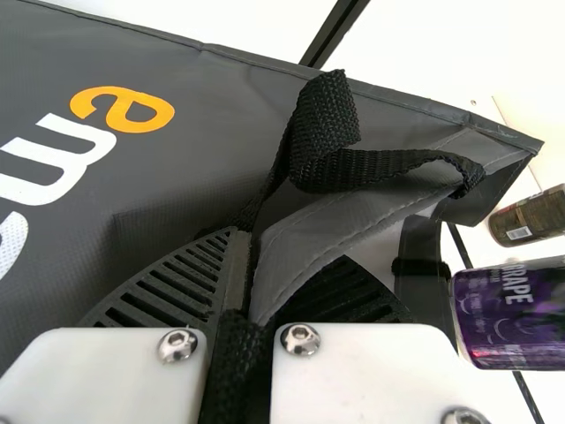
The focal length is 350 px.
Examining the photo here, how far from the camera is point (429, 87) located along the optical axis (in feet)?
1.97

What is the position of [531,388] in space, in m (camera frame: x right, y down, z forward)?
(0.328, 0.240, 0.450)

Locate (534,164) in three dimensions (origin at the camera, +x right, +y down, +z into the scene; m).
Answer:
(0.496, -0.082, 0.671)

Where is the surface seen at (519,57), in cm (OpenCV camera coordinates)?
(41.7, -26.2, 60.0)

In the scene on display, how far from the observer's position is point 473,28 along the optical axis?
481 millimetres

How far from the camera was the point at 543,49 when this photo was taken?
0.60 meters

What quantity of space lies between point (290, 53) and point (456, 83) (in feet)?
1.20

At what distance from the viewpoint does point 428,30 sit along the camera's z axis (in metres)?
0.46

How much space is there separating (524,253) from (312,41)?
481 millimetres

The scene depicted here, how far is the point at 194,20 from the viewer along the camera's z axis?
33.9cm

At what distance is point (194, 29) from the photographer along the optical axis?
34.9cm

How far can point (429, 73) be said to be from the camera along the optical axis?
55.8cm

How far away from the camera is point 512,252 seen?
1.793 feet

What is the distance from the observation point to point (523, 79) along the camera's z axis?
66.8 cm

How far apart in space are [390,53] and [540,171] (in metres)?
0.42

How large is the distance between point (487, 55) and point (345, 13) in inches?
12.51

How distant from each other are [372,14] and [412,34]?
0.293 ft
